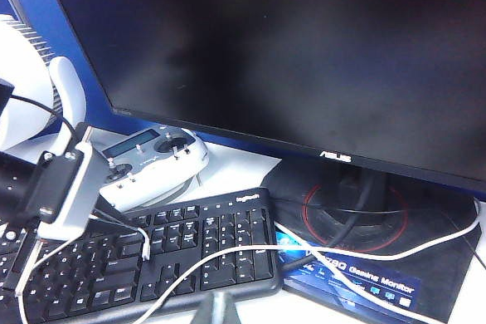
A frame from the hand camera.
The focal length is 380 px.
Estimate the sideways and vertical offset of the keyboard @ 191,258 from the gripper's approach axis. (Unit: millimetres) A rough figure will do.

66 to the left, 244 down

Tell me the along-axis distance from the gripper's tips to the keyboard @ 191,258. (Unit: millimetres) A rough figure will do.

233

